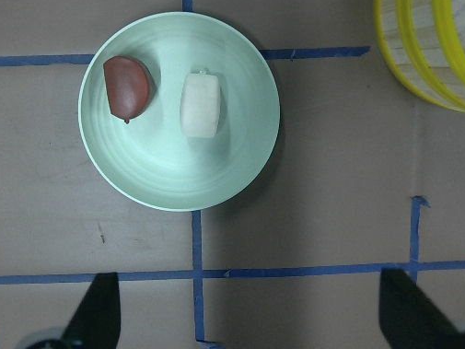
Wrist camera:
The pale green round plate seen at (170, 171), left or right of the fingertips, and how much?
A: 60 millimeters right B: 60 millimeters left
B: 60 millimeters left
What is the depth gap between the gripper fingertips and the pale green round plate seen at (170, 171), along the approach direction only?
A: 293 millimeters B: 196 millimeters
A: 293 millimeters
